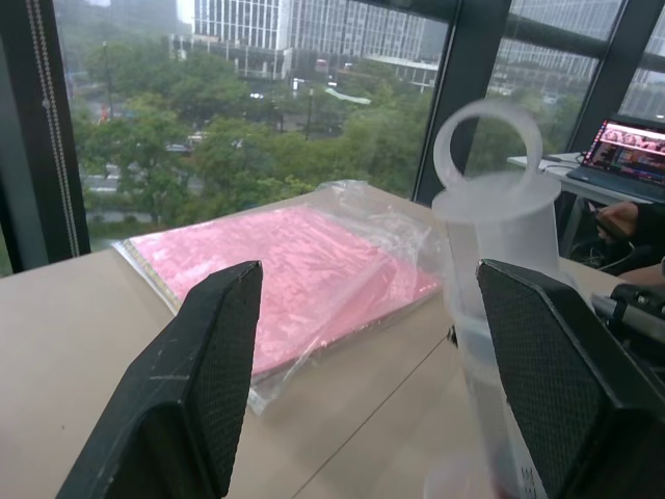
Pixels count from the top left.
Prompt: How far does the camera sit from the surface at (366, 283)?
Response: 45.4 centimeters

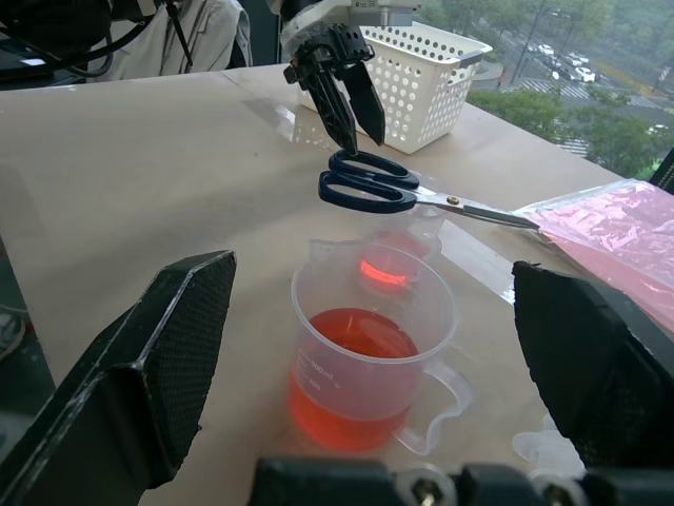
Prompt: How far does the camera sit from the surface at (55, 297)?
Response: 31.2 centimeters

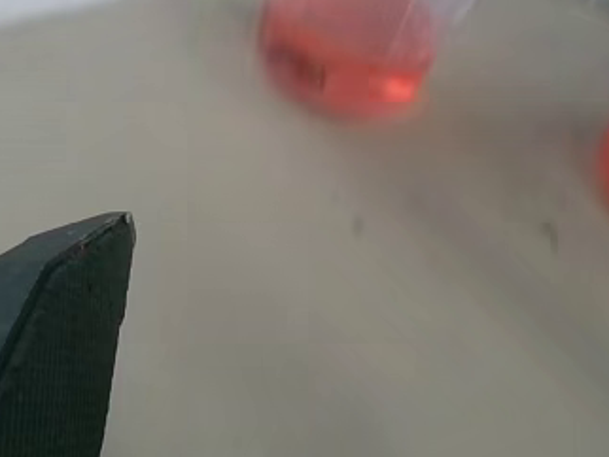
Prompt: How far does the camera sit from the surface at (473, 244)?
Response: 21.4 centimeters

